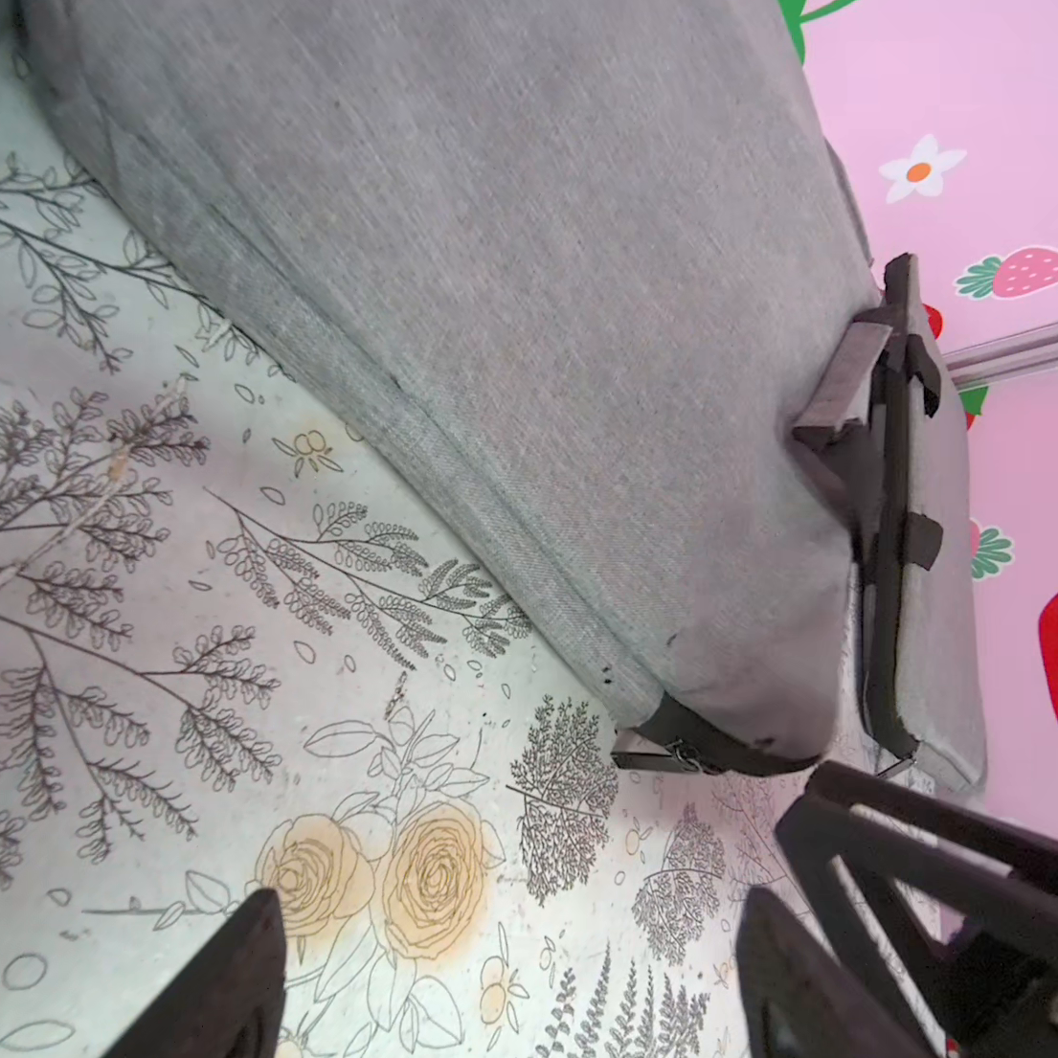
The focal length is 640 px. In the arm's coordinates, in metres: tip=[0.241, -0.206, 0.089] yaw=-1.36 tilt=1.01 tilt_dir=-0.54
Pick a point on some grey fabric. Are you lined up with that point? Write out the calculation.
Grey fabric: pixel (486, 172)
Going straight down, the gripper lands at: (271, 830)
Error right in the image ≈ 0.028 m
Error up in the image ≈ 0.157 m
Image right, in the arm's axes = (cos(yaw), sin(yaw)) = (cos(-1.36), sin(-1.36)) = (0.209, -0.978)
Image up, in the arm's axes = (-sin(yaw), cos(yaw)) = (0.978, 0.209)
Move = error right · image right + error up · image up = 0.028 · (0.209, -0.978) + 0.157 · (0.978, 0.209) = (0.159, 0.005) m
Goal = tip + move = (0.241, -0.206) + (0.159, 0.005) = (0.400, -0.201) m
Length of the move = √(0.159² + 0.005²) = 0.159 m
Lined up (within 0.02 m)? 0.159 ≥ 0.02, so no
